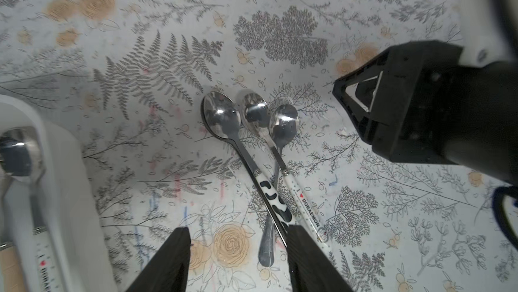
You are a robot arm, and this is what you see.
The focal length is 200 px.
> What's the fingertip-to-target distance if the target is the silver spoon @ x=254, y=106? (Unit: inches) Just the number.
5.9
